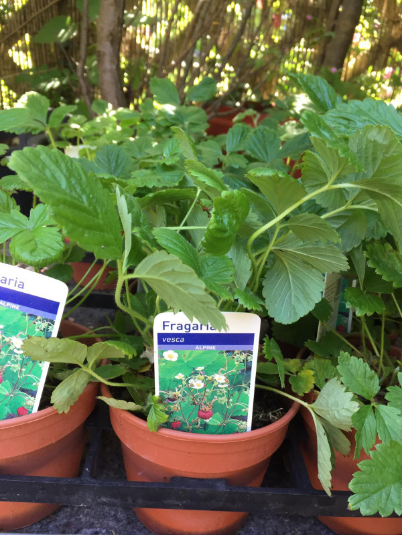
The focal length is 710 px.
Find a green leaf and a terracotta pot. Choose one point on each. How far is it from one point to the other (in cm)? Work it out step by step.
Green leaf: pixel (72, 199), depth: about 31.0 cm
Terracotta pot: pixel (92, 273), depth: about 63.3 cm
Gap across the image: about 5.4 cm
Depth gap = 63.3 - 31.0 = 32.3 cm
Distance = sqrt(gap across the image^2 + depth gap^2) = sqrt(5.4^2 + 32.3^2) = 32.7 cm
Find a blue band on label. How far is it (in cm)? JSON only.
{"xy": [206, 339], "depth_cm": 38.1}
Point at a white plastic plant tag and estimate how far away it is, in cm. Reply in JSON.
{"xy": [207, 371], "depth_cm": 38.7}
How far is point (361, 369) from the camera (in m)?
0.38
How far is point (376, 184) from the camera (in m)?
0.34
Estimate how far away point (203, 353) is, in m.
0.38
